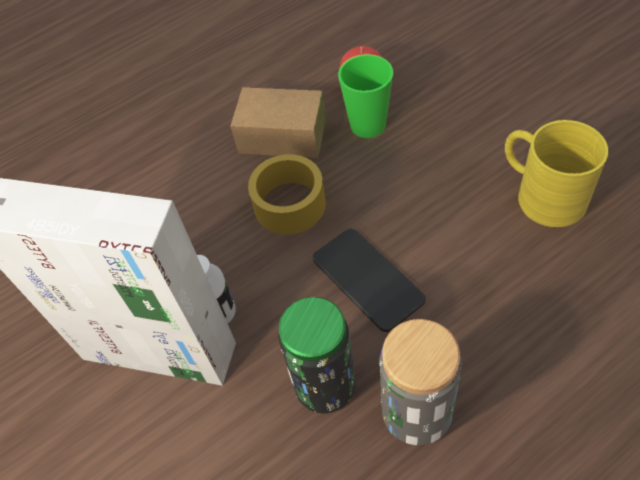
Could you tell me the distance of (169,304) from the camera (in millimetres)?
623

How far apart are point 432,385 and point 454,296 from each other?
236 mm

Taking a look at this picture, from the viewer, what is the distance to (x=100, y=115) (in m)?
1.045

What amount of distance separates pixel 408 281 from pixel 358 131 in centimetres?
25.2

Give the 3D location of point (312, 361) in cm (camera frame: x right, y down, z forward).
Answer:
(-0.7, 11.3, 63.5)

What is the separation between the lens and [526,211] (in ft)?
2.839

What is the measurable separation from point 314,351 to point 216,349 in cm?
15.6

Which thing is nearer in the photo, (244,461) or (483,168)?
(244,461)

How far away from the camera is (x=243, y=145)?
95.7 centimetres

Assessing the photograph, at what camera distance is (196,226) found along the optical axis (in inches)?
35.76

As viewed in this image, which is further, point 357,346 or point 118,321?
point 357,346

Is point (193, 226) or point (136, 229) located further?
point (193, 226)

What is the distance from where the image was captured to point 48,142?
1.022m

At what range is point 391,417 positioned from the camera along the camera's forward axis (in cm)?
68.2

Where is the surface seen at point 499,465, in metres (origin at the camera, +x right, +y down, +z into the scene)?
(0.184, 0.231, 0.700)

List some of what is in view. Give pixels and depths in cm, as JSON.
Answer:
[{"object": "phone", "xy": [369, 280], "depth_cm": 82.8}]

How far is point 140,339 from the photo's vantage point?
2.341ft

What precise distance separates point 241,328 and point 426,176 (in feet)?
1.057
